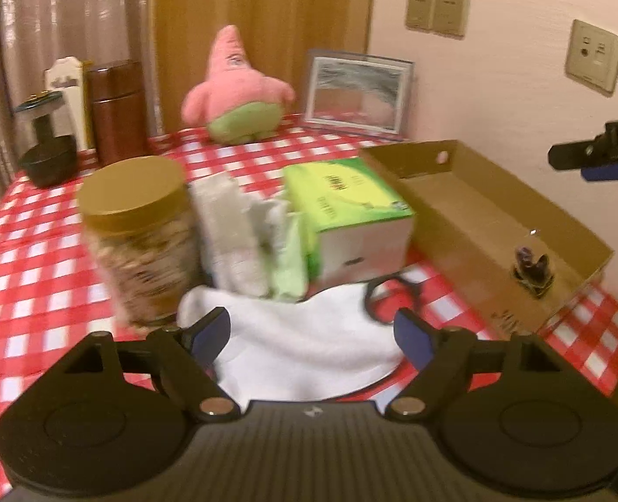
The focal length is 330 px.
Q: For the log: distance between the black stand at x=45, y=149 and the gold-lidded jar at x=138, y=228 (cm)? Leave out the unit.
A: 45.1
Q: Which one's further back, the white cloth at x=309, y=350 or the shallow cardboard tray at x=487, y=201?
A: shallow cardboard tray
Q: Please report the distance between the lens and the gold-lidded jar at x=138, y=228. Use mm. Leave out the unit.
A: 207
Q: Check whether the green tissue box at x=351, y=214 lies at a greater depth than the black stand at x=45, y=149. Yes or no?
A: No.
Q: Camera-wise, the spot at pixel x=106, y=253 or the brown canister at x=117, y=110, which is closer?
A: spot at pixel x=106, y=253
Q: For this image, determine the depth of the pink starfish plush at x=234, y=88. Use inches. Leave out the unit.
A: 20.7
